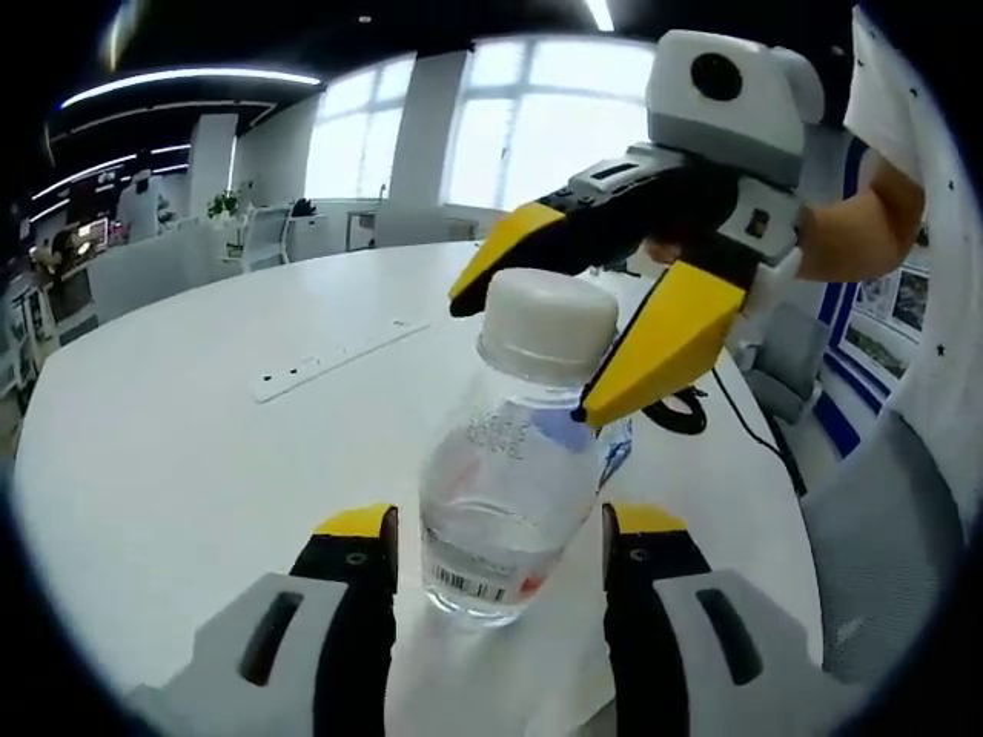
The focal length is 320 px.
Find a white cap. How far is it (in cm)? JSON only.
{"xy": [547, 330], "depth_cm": 6.6}
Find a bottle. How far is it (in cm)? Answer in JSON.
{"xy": [510, 479], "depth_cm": 7.7}
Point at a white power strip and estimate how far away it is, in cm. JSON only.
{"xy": [271, 384], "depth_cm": 28.7}
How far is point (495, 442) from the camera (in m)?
0.077
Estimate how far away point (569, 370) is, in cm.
7.0
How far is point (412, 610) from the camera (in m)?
0.137
